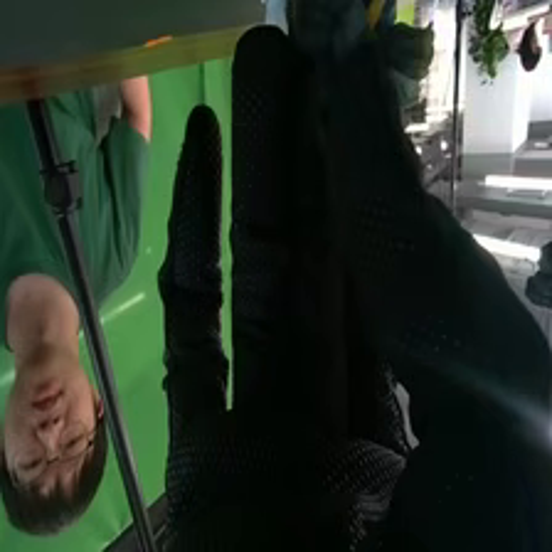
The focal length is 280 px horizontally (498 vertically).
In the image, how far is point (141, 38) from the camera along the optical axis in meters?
0.23

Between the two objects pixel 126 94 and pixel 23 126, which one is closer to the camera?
pixel 23 126

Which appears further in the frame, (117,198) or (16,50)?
(117,198)

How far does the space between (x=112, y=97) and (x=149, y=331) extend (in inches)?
26.45

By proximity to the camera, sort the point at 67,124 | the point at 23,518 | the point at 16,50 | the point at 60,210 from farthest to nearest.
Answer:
1. the point at 67,124
2. the point at 23,518
3. the point at 60,210
4. the point at 16,50

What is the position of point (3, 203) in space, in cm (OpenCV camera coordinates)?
(-52.1, -7.6, 52.4)

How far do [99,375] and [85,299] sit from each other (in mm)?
59

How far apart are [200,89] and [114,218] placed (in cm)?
61.4

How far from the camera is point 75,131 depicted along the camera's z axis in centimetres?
66.1

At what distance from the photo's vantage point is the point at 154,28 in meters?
0.23

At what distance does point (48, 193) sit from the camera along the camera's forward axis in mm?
305

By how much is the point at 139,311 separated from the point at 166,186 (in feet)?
1.13

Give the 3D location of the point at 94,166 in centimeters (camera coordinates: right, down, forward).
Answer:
(-47.1, -15.6, 70.7)

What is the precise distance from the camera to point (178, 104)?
3.828 feet

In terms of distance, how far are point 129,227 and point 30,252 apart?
25.0 centimetres

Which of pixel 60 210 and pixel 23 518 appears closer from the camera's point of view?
pixel 60 210

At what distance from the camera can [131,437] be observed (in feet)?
4.19

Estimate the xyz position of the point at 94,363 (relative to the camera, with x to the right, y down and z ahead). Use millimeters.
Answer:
(-233, 64, 350)

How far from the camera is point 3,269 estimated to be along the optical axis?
535 mm

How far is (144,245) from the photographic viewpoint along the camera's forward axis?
1.14 meters

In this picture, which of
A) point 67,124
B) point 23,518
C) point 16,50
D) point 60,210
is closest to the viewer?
point 16,50

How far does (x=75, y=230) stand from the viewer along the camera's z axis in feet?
1.07

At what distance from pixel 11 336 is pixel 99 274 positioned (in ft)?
0.69
